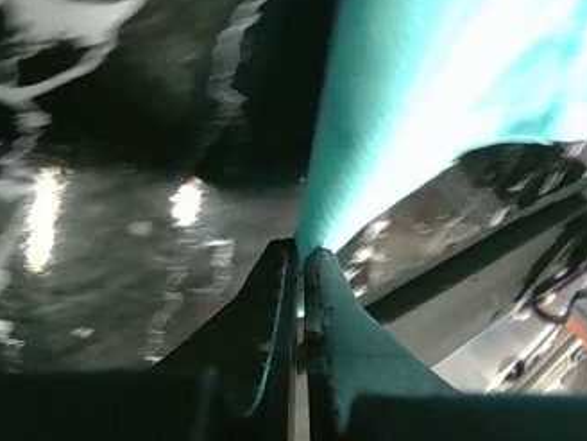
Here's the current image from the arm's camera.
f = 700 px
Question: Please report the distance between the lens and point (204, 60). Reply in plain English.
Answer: Its depth is about 0.112 m.

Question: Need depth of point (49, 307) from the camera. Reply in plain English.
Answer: It's 0.134 m away.

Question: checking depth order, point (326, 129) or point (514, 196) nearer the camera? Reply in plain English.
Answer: Point (326, 129) is the nearer one.

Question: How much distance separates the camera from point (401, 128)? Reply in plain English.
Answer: Around 0.138 m.

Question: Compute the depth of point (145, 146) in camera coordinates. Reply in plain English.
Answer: Around 0.118 m.

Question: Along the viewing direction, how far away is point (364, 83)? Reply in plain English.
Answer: Roughly 0.127 m.

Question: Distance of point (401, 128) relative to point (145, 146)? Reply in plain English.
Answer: Approximately 0.051 m.

